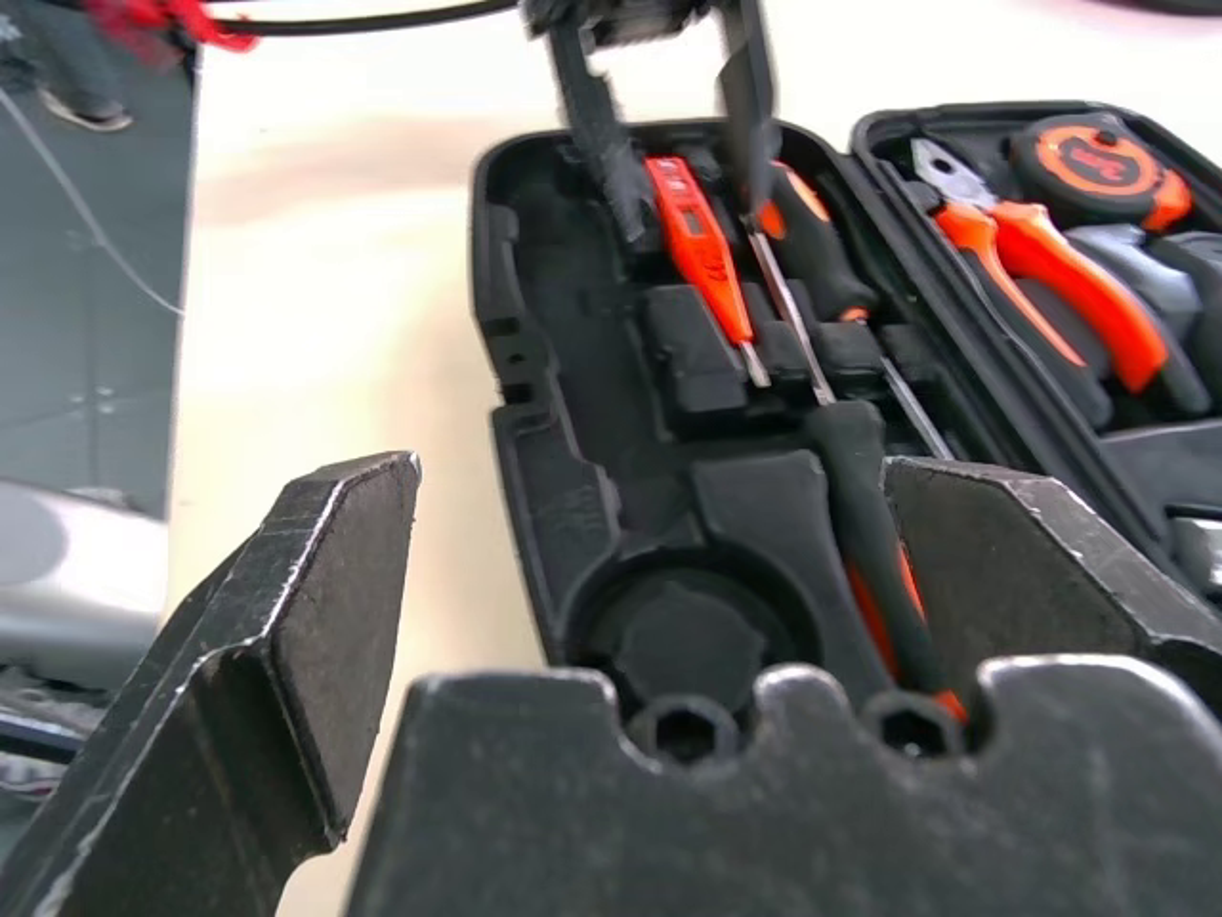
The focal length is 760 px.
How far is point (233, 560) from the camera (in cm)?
6.8
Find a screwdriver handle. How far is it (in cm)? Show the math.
Position in the image: (812, 256)
Edges: (782, 263), (834, 231)
Apparent span = sqrt((834 - 782)^2 + (263 - 231)^2) = 61 px
Actual span ≈ 2.0 cm
Depth = focal length * actual span / apparent span = 760 * 2.0 / 61 = 24.9 cm
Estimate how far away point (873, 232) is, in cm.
25.1
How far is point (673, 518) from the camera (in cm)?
19.6
